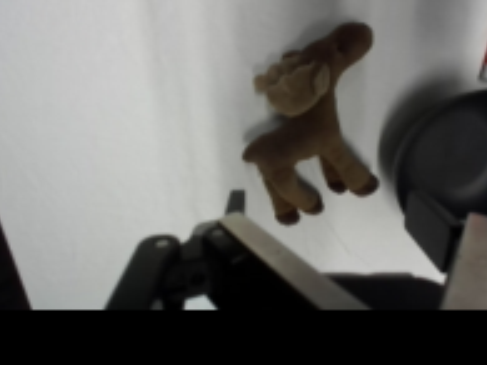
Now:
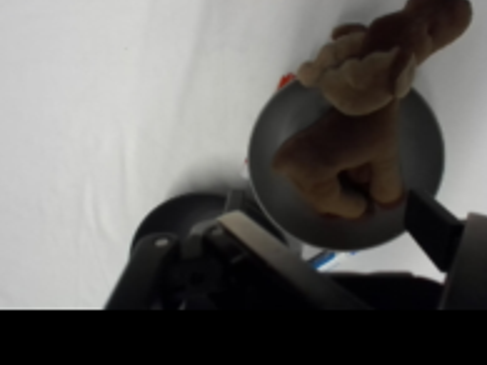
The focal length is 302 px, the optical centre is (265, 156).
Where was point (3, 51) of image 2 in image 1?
[182, 39]
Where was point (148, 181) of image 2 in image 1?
[356, 119]
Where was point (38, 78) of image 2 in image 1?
[224, 54]
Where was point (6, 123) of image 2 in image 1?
[201, 112]
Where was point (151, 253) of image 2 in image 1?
on the gripper
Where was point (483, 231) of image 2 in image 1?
on the gripper
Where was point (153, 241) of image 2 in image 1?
on the gripper
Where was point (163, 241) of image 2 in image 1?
on the gripper
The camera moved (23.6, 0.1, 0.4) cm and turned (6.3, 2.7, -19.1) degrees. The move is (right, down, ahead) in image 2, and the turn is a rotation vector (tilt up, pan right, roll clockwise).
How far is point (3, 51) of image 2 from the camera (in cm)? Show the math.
In image 1: (182, 39)
Lens distortion: small
Corrected for the turn = (182, 39) rotated by (-6.3, -2.7, 19.1) degrees = (207, 52)
Disparity in x = 207 - 3 = 204 px
Pixels from centre = 207 - 265 = -58 px
Depth = (focal length * move right - pixels from centre * move ahead) / disparity = (302 * 23.6 - (-58) * 0.4) / 204 = (7127.2 - (-23.2)) / 204 = 7150.4 / 204 = 35.1 cm
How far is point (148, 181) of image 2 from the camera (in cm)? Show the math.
In image 1: (356, 119)
Lens distortion: small
Corrected for the turn = (356, 119) rotated by (-6.3, -2.7, 19.1) degrees = (342, 181)
Disparity in x = 342 - 148 = 194 px
Pixels from centre = 342 - 265 = 77 px
Depth = (focal length * move right - pixels from centre * move ahead) / disparity = (302 * 23.6 - 77 * 0.4) / 194 = (7127.2 - 30.8) / 194 = 7096.4 / 194 = 36.6 cm
